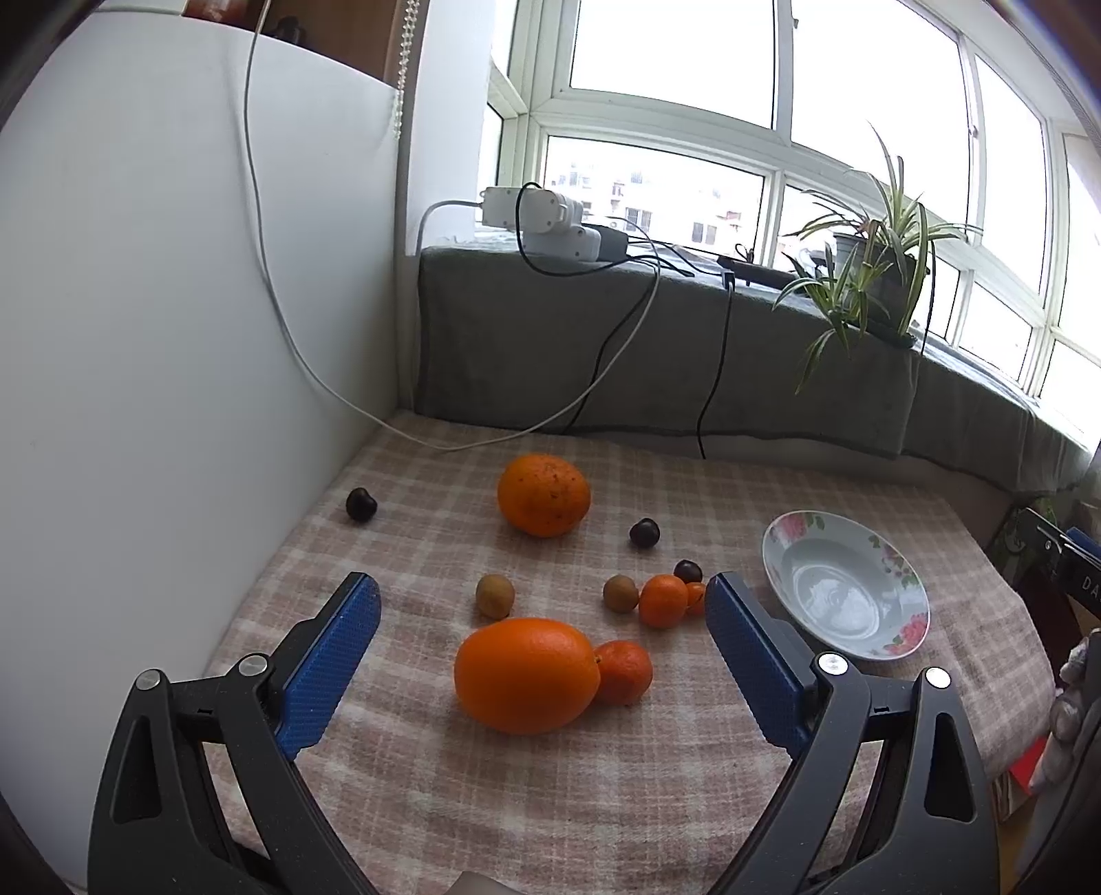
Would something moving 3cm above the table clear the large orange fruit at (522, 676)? no
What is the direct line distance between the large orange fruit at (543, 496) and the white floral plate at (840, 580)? about 28.1cm
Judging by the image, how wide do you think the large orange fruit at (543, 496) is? about 7.2cm
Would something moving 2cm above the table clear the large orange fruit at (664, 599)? no
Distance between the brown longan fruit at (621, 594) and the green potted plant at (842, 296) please about 34.2cm
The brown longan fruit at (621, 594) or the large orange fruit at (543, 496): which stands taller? the large orange fruit
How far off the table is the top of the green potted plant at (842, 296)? about 26.6cm
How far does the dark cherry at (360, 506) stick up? about 1.9cm
